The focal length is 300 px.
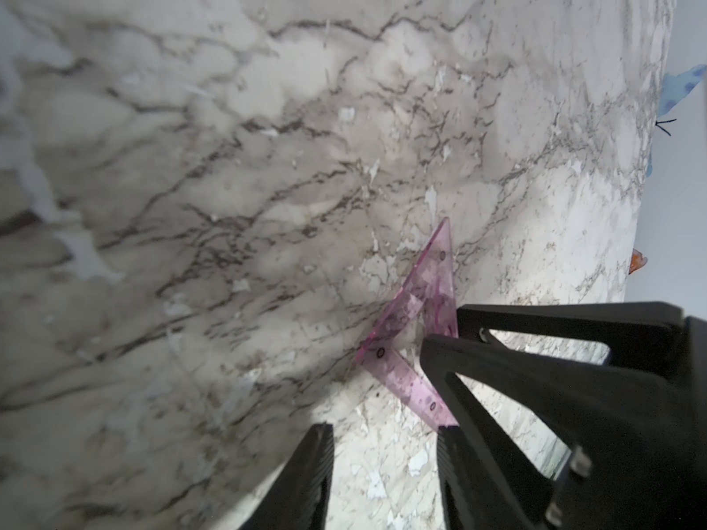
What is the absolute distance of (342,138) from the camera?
93 mm

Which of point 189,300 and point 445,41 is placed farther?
point 445,41

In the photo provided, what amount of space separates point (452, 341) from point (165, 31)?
0.121 m

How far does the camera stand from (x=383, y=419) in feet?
0.411

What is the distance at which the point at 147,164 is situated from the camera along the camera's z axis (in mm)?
67

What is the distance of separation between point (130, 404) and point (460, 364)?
100 mm

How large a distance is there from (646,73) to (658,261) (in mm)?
275

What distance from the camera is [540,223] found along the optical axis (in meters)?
0.193

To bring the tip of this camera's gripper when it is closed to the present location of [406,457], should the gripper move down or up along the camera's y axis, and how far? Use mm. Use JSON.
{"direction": "down", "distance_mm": 35}

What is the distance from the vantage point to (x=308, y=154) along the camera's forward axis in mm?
87

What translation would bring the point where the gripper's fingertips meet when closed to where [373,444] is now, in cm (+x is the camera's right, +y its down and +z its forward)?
(-0.2, 1.9, 3.0)

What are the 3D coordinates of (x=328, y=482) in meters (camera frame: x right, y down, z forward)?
(-0.008, 0.065, 0.094)

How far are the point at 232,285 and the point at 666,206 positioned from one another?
0.611 meters

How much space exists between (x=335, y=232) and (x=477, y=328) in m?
0.089

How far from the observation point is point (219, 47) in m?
0.071

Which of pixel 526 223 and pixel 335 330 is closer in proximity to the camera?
pixel 335 330

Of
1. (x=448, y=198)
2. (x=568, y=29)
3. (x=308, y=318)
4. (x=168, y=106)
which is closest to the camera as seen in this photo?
(x=168, y=106)

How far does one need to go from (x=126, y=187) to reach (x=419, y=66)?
9.7 centimetres

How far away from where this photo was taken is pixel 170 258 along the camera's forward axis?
72 millimetres

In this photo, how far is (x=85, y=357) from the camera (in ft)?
0.217

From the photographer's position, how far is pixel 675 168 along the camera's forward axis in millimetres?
394

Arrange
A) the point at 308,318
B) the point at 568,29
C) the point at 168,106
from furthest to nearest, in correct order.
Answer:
1. the point at 568,29
2. the point at 308,318
3. the point at 168,106

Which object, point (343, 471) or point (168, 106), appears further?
point (343, 471)

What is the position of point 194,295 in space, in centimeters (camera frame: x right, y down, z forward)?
(-3.8, 0.7, 7.6)

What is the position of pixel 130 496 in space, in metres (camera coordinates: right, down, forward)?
(-0.052, 0.051, 0.075)

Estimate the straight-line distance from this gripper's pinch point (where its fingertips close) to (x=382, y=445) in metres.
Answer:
0.041

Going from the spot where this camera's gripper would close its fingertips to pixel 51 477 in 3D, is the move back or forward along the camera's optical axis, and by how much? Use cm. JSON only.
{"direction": "back", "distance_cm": 2.8}
